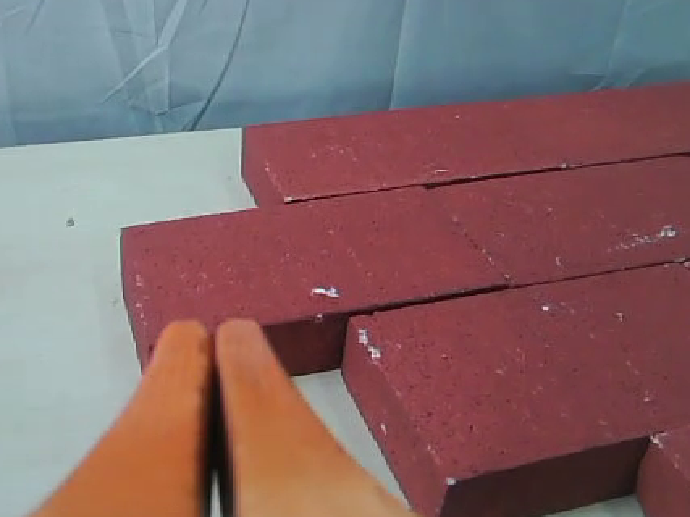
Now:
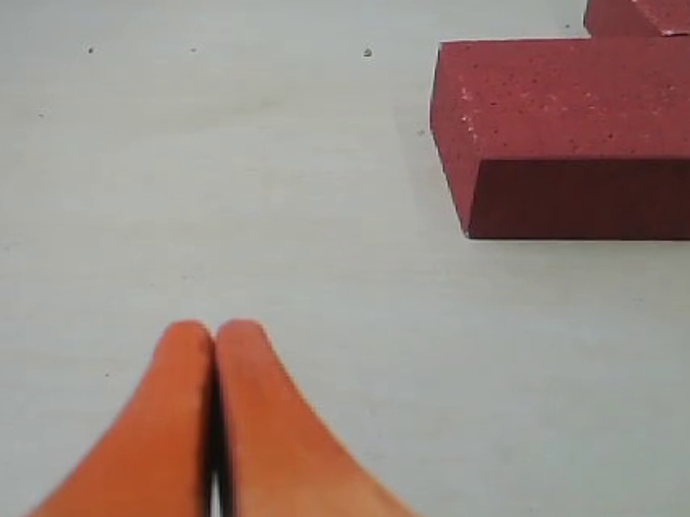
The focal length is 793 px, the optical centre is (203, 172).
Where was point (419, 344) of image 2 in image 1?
hidden
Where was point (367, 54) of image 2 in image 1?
[70, 223]
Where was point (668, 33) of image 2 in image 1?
[288, 199]
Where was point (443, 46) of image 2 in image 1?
[122, 231]
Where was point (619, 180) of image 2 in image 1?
hidden
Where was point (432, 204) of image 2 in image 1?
[124, 373]
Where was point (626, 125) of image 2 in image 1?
[254, 295]
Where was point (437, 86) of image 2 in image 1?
[122, 263]
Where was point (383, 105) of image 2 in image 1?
[84, 277]
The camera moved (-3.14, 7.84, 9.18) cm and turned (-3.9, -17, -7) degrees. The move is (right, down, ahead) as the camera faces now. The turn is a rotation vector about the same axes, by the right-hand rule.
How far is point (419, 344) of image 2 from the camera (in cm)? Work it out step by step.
Same point in image 1: hidden, so can't triangulate
Depth by eye ≈ 34.0 cm
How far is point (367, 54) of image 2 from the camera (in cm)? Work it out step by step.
Same point in image 1: (70, 223)
Lens distortion: small
Corrected for the turn = (70, 223) rotated by (3.9, 17, 7) degrees = (305, 166)
Disparity in y = 166 - 54 = 112 px
Pixels from centre = 166 - 172 = -6 px
Depth = (focal length * move down - pixels from centre * move ahead) / disparity = (793 * 7.84 - (-6) * 9.18) / 112 = (6217.12 - (-55.08)) / 112 = 6272.2 / 112 = 56.0 cm
